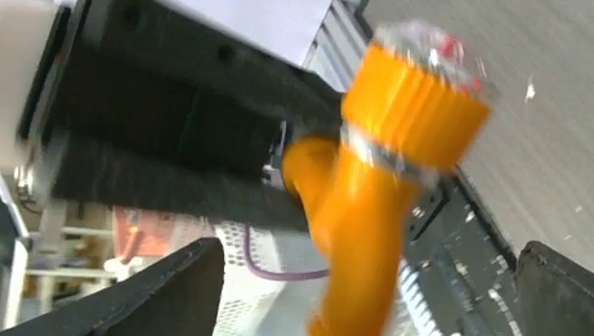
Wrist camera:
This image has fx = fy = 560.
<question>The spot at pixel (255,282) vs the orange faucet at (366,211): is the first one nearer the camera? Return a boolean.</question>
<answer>false</answer>
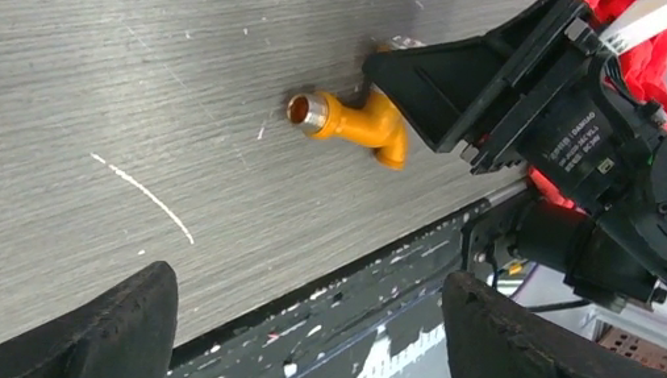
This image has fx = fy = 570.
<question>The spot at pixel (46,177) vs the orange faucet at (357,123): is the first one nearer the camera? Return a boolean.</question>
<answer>true</answer>
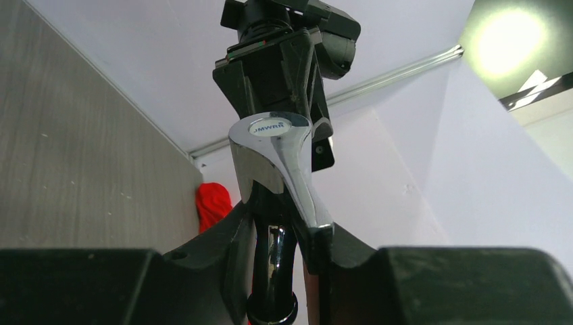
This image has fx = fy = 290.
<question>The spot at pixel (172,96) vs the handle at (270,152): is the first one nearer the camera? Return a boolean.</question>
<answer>false</answer>
